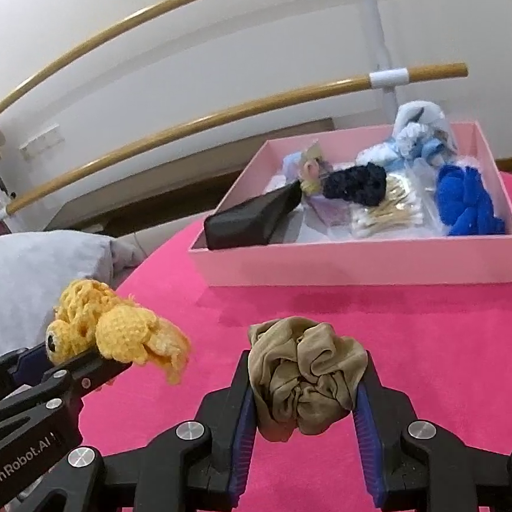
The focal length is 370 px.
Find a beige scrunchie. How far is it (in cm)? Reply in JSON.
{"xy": [305, 373], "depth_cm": 10.2}
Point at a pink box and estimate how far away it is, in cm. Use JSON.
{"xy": [446, 259], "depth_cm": 25.3}
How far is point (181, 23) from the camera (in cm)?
114.9
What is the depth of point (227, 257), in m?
0.31
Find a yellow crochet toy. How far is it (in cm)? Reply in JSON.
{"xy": [92, 314], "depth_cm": 15.0}
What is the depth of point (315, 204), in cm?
35.8
